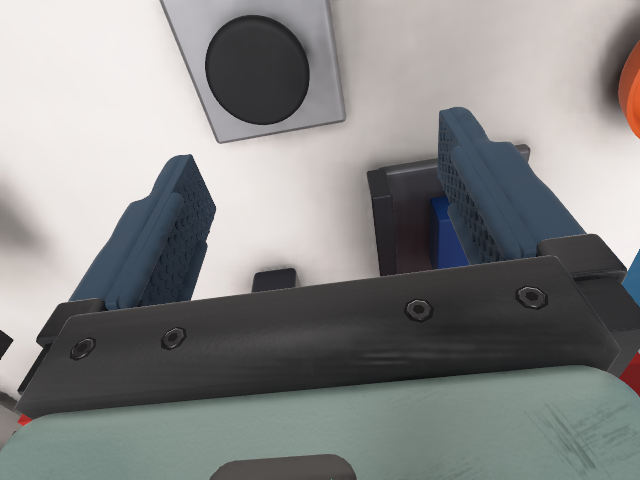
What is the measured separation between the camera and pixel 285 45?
236 millimetres

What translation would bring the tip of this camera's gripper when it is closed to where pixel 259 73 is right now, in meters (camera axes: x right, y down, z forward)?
(-0.039, -0.080, 0.097)

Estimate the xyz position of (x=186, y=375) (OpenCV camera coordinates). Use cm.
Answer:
(-2.2, 2.2, 6.1)

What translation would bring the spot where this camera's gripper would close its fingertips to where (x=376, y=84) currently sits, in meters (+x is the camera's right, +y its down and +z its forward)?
(0.045, -0.089, 0.137)

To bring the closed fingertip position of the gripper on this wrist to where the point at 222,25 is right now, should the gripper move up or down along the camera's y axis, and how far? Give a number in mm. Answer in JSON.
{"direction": "up", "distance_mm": 114}

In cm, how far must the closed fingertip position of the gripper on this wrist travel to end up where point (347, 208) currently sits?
21.9

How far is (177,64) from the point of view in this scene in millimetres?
277

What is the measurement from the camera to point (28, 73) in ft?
0.920

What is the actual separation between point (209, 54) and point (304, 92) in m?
0.065

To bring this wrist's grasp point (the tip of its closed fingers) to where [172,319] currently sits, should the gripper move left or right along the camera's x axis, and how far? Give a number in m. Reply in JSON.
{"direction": "left", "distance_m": 0.027}

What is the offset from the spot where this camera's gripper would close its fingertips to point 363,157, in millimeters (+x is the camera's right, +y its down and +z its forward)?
(40, -42, 180)

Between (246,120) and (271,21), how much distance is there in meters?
0.067

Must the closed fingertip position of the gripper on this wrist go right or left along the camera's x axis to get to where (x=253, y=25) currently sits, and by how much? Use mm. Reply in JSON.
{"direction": "left", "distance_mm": 40}

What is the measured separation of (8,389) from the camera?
610mm

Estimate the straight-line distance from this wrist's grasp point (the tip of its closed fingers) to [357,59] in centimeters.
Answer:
16.5

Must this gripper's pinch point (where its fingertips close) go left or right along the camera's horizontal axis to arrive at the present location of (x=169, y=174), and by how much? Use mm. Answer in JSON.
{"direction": "left", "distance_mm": 53}

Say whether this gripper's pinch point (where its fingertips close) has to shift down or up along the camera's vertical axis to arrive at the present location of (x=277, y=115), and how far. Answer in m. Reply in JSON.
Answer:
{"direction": "up", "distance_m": 0.058}

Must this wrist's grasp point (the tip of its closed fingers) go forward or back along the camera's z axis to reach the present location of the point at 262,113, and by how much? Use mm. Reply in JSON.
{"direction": "forward", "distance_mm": 115}

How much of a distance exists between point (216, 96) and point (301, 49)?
6.6 cm

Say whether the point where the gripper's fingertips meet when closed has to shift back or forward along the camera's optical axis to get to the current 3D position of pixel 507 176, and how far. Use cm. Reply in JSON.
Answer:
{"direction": "back", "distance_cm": 5.2}
